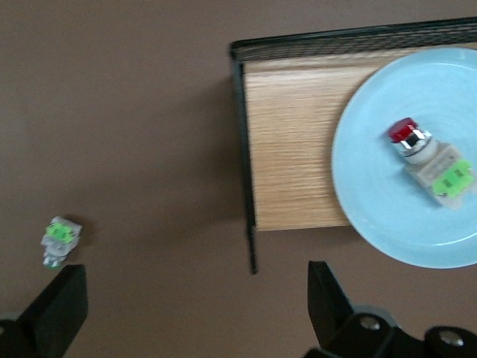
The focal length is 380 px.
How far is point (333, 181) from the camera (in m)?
0.333
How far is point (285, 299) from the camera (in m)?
0.511
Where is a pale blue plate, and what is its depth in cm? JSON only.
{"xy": [464, 95], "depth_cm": 32.0}
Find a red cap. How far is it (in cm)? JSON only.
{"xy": [404, 127], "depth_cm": 32.0}
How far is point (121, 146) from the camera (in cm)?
50.5
